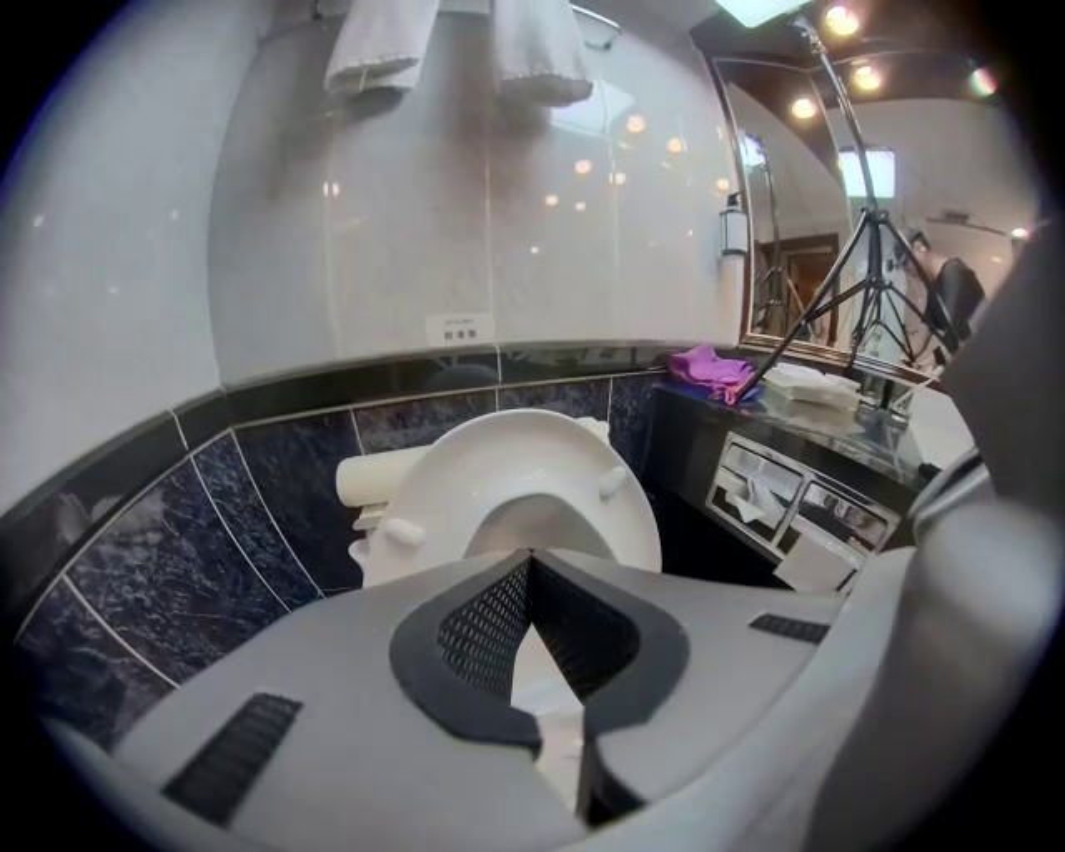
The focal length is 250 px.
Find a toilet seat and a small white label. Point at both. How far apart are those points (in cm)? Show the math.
Toilet seat: at (483, 458), depth ~ 21.8 cm
Small white label: at (458, 328), depth ~ 35.7 cm
Difference across the image ~ 18.4 cm
Depth difference = 35.7 - 21.8 = 13.9 cm
Total distance = sqrt(difference across the image**2 + depth difference**2) = sqrt(18.4**2 + 13.9**2) = 23.1 cm
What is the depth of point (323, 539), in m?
0.385
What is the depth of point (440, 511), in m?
0.200
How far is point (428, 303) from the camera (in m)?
0.329
